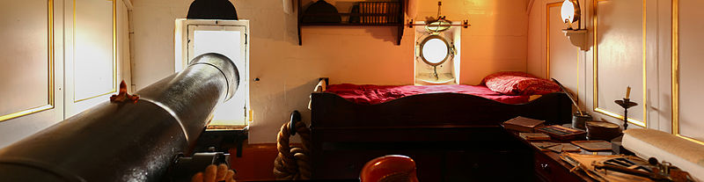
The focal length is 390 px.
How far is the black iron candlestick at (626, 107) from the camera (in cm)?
218.4
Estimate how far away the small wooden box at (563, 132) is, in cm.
211.9
